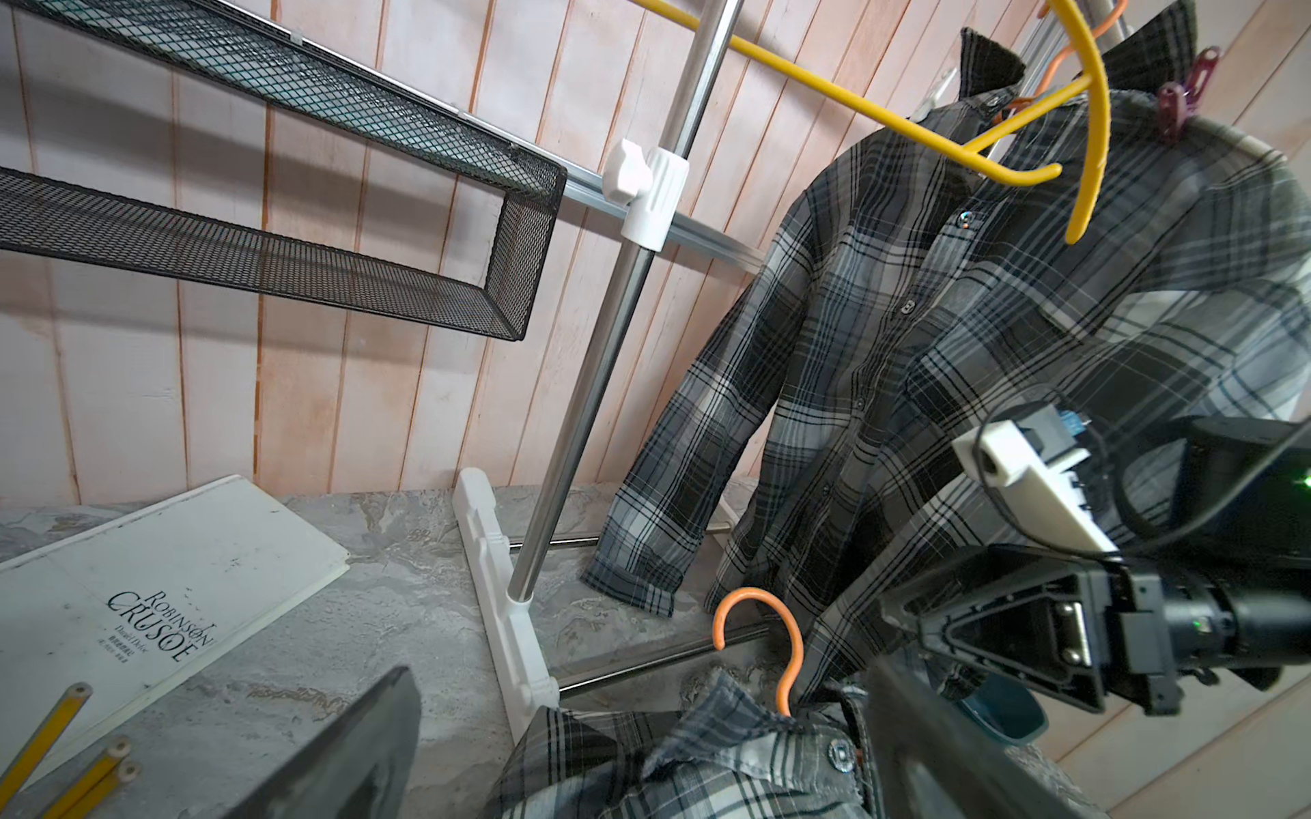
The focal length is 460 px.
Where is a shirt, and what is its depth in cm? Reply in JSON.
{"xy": [730, 760], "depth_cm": 23.1}
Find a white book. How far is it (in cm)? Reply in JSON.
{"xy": [134, 601], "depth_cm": 33.3}
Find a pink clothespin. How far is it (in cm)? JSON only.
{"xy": [1176, 97], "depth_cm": 29.8}
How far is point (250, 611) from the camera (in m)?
0.357
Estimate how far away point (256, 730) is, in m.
0.312
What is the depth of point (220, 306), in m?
0.386
